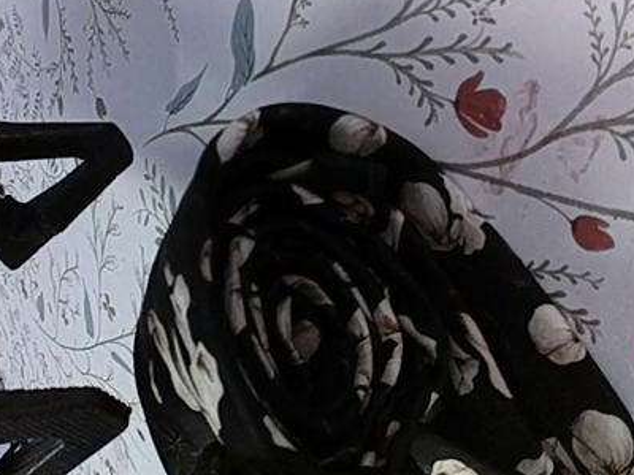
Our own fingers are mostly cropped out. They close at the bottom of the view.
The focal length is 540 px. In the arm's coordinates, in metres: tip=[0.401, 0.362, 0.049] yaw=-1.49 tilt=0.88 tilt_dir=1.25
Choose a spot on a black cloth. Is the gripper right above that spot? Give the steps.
Black cloth: at (349, 345)
Spot straight below the gripper: (415, 391)
Offset right in the picture ≈ 0.005 m (measured parallel to the ground, though from here the point appears left of the landing spot)
Offset up in the picture ≈ 0.023 m
Picture right, in the arm's axes = (cos(yaw), sin(yaw)) = (cos(-1.49), sin(-1.49)) = (0.081, -0.997)
Picture up, in the arm's axes = (-sin(yaw), cos(yaw)) = (0.997, 0.081)
Move = offset right * picture right + offset up * picture up = 0.005 * (0.081, -0.997) + 0.023 * (0.997, 0.081) = (0.023, -0.003) m
New position = tip + move = (0.401, 0.362) + (0.023, -0.003) = (0.424, 0.359) m
Length of the move = sqrt(0.023^2 + (-0.003)^2) = 0.023 m
Lined up (within 0.02 m)? 0.023 >= 0.02, so no
